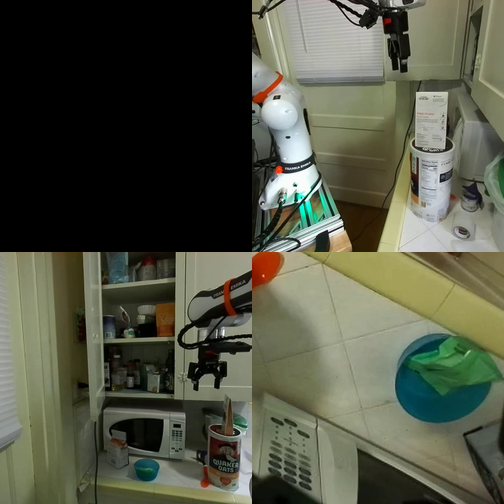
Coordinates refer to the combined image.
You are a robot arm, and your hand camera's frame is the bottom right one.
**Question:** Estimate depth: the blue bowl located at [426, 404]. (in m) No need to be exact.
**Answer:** 0.66 m

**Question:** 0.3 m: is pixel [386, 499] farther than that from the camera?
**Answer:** yes

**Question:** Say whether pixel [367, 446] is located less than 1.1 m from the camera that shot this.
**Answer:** yes

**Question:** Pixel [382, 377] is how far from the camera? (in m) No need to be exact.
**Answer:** 0.65 m

